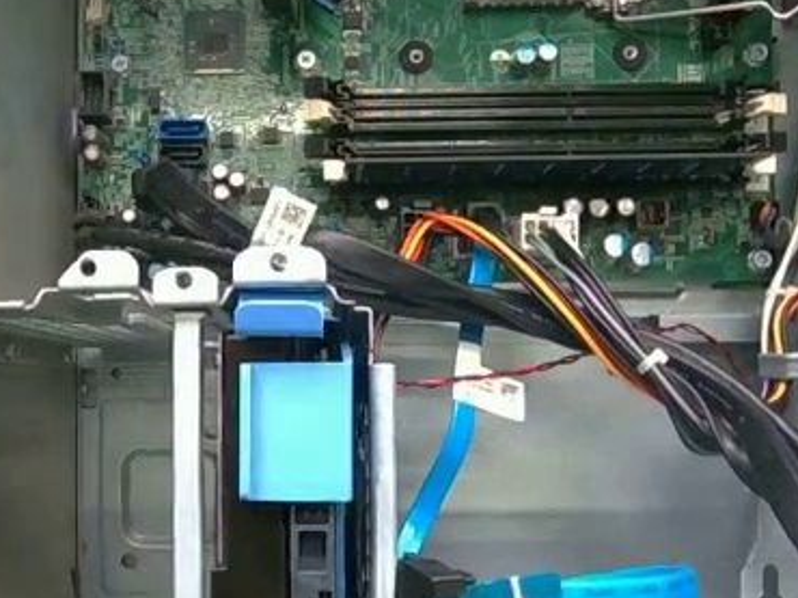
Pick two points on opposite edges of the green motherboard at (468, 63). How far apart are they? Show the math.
Real size ≈ 24.3 cm
Endpoints: (83, 61), (774, 66)
Apparent size = √((774 - 83)² + (66 - 61)²) = 691 px
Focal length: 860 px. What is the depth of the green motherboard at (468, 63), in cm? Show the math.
Depth = focal length · real size / apparent size = 860 · 24.3 / 691 = 30.2 cm
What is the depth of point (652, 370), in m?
0.24
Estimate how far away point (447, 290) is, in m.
0.24
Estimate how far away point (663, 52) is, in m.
0.30
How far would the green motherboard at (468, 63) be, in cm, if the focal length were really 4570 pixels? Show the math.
Depth = focal length · real size / apparent size = 4570 · 24.3 / 691 = 160.7 cm
